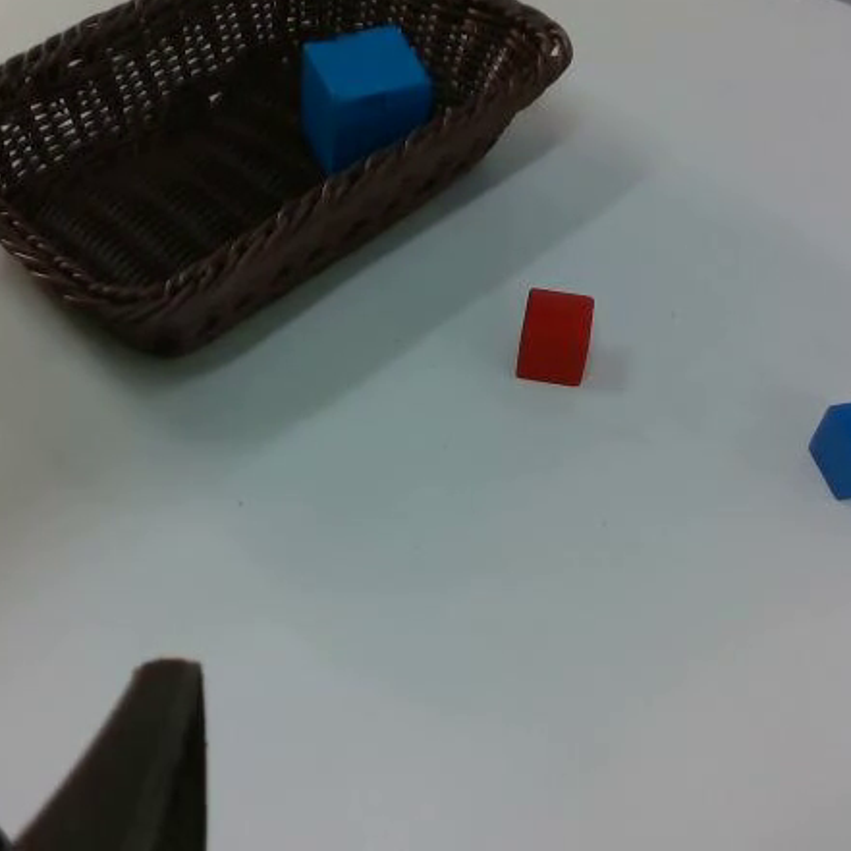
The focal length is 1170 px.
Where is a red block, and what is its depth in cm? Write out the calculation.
Position in the image: (556, 329)
Endpoints: (548, 380), (562, 295)
Span in the image = √((562 − 548)² + (380 − 295)²) = 86 px
Physical span ≈ 3.8 cm
Depth = focal length × physical span ÷ span in the image = 1170 × 3.8 ÷ 86 = 51.7 cm
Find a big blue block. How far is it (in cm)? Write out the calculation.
Position in the image: (367, 97)
Endpoints: (303, 117), (417, 60)
Span in the image = √((417 − 303)² + (117 − 60)²) = 127 px
Physical span ≈ 6.4 cm
Depth = focal length × physical span ÷ span in the image = 1170 × 6.4 ÷ 127 = 59.0 cm
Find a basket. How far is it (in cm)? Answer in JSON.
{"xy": [132, 155], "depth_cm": 62.9}
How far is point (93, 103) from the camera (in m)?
0.612
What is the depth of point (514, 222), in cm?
59.3
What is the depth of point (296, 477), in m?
0.491
